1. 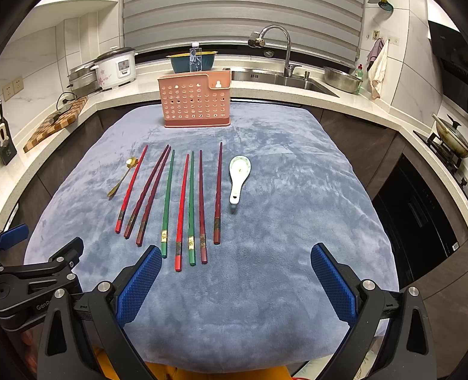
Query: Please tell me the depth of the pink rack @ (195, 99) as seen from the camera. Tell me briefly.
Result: 41.4 centimeters or so.
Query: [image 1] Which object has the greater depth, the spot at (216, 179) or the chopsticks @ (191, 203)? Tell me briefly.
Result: The spot at (216, 179), it's more distant.
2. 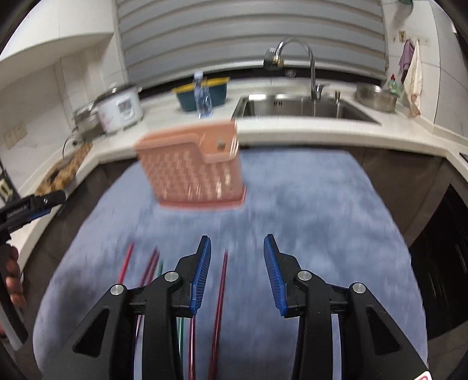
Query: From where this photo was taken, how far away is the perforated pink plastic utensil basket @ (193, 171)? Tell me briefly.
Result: Approximately 30.1 centimeters.
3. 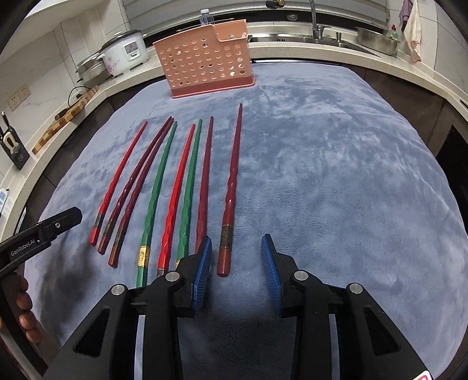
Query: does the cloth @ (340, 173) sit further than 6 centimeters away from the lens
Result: yes
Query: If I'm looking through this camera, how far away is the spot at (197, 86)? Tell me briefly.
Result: Somewhere near 33.5 centimeters.
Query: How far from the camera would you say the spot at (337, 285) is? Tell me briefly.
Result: That's 10.1 centimeters.
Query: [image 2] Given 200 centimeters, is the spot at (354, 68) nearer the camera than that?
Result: yes
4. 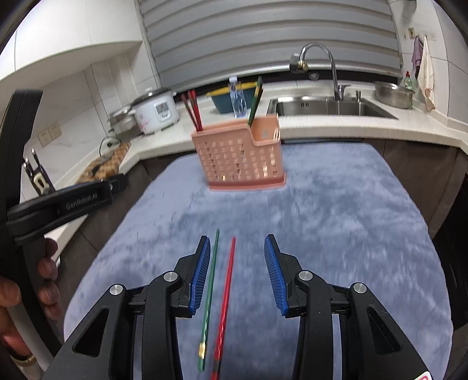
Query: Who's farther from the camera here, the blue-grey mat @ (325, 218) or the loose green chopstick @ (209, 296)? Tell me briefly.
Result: I think the blue-grey mat.
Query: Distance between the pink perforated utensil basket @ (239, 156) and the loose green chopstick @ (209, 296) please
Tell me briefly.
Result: Close to 26.5 centimeters.
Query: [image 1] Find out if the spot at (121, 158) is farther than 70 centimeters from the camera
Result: no
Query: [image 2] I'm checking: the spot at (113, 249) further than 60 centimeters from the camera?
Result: no
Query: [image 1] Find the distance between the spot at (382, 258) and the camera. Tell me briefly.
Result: I'd say 20.3 centimeters.
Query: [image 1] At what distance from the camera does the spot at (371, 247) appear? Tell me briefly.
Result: Around 21.9 centimeters.
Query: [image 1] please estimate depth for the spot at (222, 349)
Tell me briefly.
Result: Around 13.8 centimeters.
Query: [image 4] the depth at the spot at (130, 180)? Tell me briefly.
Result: 71.5 centimeters or so.
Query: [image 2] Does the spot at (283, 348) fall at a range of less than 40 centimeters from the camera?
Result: yes
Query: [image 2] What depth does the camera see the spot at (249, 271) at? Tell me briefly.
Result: I'd say 23.2 centimeters.
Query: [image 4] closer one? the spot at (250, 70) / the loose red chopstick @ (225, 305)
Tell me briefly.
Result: Going with the loose red chopstick @ (225, 305).
